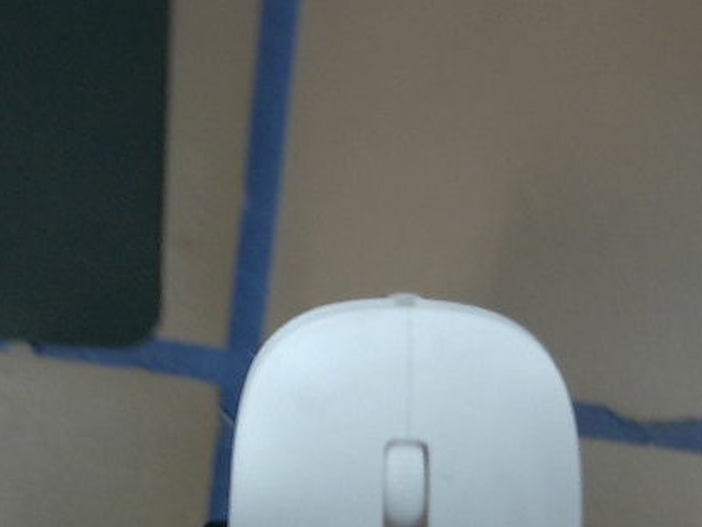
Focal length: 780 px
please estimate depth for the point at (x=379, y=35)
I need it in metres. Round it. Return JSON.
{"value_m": 0.20}
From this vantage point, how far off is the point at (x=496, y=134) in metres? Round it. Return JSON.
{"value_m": 0.21}
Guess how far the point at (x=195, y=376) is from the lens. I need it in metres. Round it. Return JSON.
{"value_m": 0.22}
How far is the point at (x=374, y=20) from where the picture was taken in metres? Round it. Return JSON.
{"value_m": 0.20}
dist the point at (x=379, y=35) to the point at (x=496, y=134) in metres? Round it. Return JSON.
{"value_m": 0.04}
